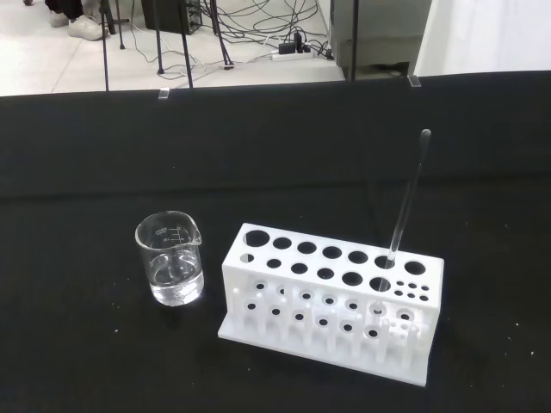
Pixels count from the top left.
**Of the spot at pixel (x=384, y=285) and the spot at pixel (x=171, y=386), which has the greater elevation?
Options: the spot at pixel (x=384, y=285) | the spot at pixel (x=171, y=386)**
the spot at pixel (x=384, y=285)

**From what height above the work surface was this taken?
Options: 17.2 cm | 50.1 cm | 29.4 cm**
50.1 cm

